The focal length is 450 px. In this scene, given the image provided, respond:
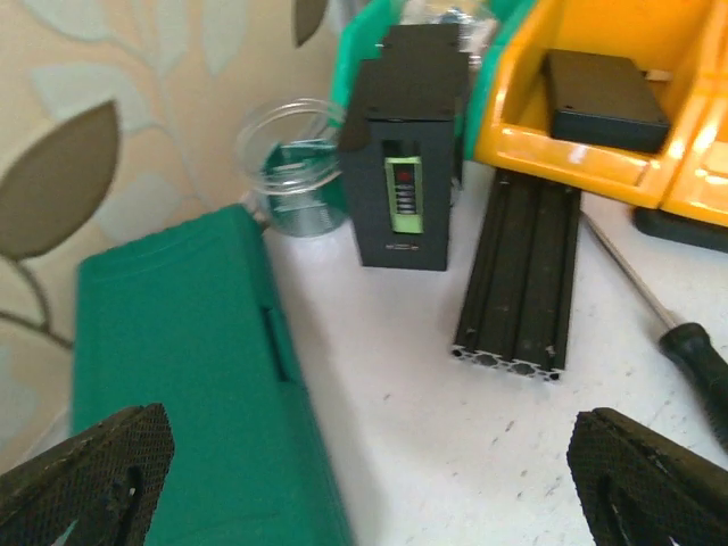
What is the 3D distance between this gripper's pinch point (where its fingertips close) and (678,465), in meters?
0.055

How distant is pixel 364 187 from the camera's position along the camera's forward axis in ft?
0.787

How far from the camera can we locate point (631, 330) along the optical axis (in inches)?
10.01

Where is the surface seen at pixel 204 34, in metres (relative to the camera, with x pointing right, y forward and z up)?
(-0.120, 0.315, 0.175)

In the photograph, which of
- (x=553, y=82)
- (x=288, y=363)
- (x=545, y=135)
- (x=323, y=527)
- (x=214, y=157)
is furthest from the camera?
(x=214, y=157)

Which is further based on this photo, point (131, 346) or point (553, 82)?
point (553, 82)

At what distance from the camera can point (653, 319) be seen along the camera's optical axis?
256 mm

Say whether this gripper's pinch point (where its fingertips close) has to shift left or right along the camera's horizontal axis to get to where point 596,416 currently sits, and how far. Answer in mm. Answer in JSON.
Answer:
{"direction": "right", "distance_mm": 47}

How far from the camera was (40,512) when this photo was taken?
0.065 metres

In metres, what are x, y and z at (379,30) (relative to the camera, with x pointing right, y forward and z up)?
(0.007, 0.357, 0.201)

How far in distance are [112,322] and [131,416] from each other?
7.66 inches

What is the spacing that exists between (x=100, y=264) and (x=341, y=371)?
0.552ft

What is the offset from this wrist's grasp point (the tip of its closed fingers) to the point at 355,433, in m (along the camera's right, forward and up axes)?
(-0.009, 0.147, -0.051)

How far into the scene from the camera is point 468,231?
30.6 centimetres

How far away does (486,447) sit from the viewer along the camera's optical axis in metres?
0.230

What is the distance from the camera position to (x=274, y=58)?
0.384 m

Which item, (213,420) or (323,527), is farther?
(213,420)

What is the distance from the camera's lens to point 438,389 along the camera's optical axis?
0.250 m

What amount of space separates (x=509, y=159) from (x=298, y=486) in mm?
236

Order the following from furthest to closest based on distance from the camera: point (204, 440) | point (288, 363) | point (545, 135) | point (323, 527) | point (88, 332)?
1. point (545, 135)
2. point (88, 332)
3. point (288, 363)
4. point (204, 440)
5. point (323, 527)

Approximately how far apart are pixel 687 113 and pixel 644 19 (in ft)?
0.479

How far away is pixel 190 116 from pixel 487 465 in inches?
12.12

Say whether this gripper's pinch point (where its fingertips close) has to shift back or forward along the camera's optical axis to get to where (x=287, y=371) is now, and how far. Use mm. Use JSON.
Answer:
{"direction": "forward", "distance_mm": 134}

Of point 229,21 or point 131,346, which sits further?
point 229,21

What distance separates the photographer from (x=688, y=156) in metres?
0.255

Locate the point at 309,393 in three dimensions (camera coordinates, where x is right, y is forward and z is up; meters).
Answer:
(-0.036, 0.258, -0.066)

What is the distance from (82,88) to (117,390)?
0.577ft
